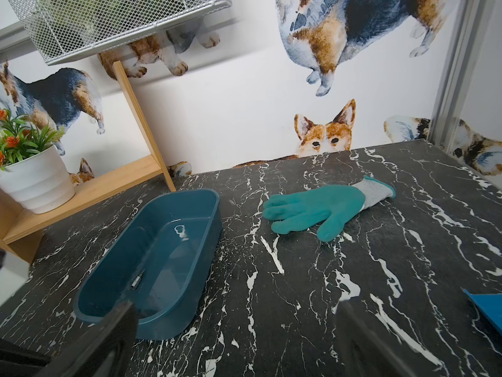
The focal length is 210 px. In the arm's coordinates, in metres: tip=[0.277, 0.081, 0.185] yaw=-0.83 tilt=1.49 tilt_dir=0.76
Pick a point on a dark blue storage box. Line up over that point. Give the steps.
Dark blue storage box: at (165, 246)
Going straight down, the gripper lands: below the image
Offset right in the image ≈ -0.188 m
Offset up in the image ≈ 0.242 m
Image right, in the arm's axes = (cos(yaw), sin(yaw)) = (cos(-0.83), sin(-0.83)) = (0.675, -0.738)
Image up, in the arm's axes = (-sin(yaw), cos(yaw)) = (0.738, 0.675)
Move = offset right × image right + offset up × image up = -0.188 × (0.675, -0.738) + 0.242 × (0.738, 0.675) = (0.052, 0.302) m
Goal = tip + move = (0.277, 0.081) + (0.052, 0.302) = (0.329, 0.383) m
Length of the move = √(0.052² + 0.302²) = 0.306 m
Lined up already (within 0.02 m)? 0.306 ≥ 0.02, so no
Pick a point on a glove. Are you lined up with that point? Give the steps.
Glove: at (332, 203)
Going straight down, the gripper lands: below the image
Offset right in the image ≈ 0.132 m
Offset up in the image ≈ 0.252 m
Image right, in the arm's axes = (cos(yaw), sin(yaw)) = (cos(-0.83), sin(-0.83)) = (0.675, -0.738)
Image up, in the arm's axes = (-sin(yaw), cos(yaw)) = (0.738, 0.675)
Move = offset right × image right + offset up × image up = 0.132 × (0.675, -0.738) + 0.252 × (0.738, 0.675) = (0.275, 0.073) m
Goal = tip + move = (0.277, 0.081) + (0.275, 0.073) = (0.552, 0.154) m
Length of the move = √(0.275² + 0.073²) = 0.285 m
Lined up (within 0.02 m)? 0.285 ≥ 0.02, so no
